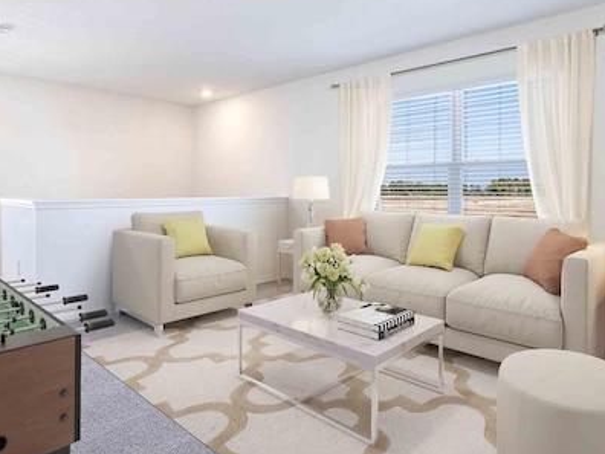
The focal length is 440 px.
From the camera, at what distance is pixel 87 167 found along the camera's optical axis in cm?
532

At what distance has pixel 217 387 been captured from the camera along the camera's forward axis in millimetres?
2405

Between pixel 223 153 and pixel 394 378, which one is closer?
pixel 394 378

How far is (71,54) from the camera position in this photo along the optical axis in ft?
13.0

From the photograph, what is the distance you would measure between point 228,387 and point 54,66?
3.83 m

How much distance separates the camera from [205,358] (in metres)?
2.80

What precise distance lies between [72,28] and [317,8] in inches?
76.1

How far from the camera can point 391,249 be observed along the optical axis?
12.7 ft

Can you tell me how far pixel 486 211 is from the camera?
13.1 feet

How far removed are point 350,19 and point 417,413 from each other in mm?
2773

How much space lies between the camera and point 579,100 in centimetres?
336

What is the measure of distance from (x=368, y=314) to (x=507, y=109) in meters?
2.48

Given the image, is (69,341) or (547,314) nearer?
(69,341)

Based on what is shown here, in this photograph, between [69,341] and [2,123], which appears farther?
[2,123]

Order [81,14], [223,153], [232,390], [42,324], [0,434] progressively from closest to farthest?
[0,434]
[42,324]
[232,390]
[81,14]
[223,153]

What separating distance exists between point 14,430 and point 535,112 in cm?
378

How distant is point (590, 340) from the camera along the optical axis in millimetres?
2486

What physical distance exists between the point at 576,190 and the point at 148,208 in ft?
11.2

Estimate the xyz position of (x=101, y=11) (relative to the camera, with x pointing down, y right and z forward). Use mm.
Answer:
(-1555, -1454, 3056)

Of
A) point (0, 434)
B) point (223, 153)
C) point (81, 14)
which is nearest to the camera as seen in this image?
point (0, 434)

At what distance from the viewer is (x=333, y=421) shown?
83.0 inches

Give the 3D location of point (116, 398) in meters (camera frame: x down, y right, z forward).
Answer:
(0.91, -0.99, 2.24)

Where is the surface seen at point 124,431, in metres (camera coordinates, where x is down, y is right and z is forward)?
(0.94, -0.82, 1.95)
